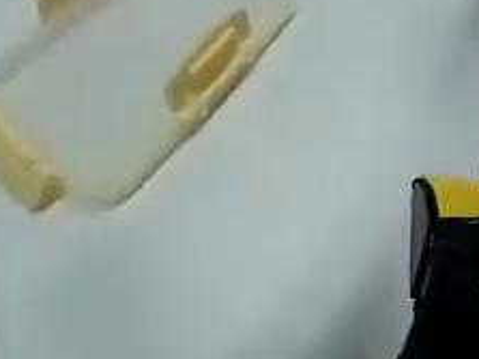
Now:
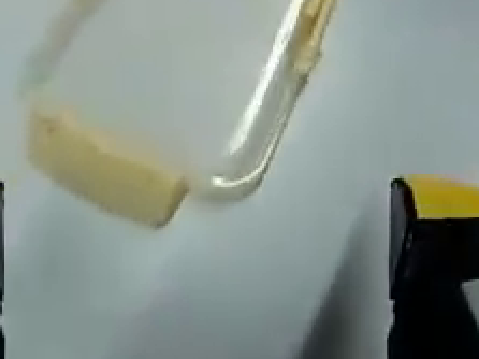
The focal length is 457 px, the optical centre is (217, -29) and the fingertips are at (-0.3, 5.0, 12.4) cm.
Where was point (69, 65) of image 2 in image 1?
[17, 84]
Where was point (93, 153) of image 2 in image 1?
[5, 142]
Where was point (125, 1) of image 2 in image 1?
[72, 47]
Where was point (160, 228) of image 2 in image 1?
[37, 213]
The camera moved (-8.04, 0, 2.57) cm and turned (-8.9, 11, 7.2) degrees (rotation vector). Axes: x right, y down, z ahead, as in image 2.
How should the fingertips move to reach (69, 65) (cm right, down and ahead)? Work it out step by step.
Same point in image 1: (17, 84)
Lens distortion: too large to triangulate
Depth by eye ≈ 18.9 cm
Right of the camera ≈ -6.4 cm
Down from the camera ≈ 4.1 cm
Offset = (right, down, depth) - fingertips = (-6.4, 4.1, 18.9) - (-0.3, 5.0, 12.4) = (-6.1, -0.9, 6.5) cm
Between the fingers? no
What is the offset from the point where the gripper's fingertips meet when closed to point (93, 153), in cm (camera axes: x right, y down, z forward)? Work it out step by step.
Same point in image 1: (5, 142)
Lens distortion: too large to triangulate
Depth by eye ≈ 15.3 cm
Right of the camera ≈ -4.5 cm
Down from the camera ≈ 6.6 cm
Offset = (right, down, depth) - fingertips = (-4.5, 6.6, 15.3) - (-0.3, 5.0, 12.4) = (-4.2, 1.6, 2.9) cm
Between the fingers? no
